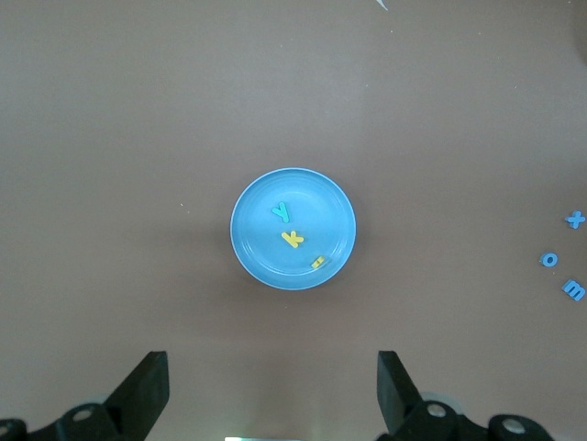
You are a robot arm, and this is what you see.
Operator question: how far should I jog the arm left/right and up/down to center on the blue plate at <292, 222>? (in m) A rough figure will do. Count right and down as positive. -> +0.00, -0.03
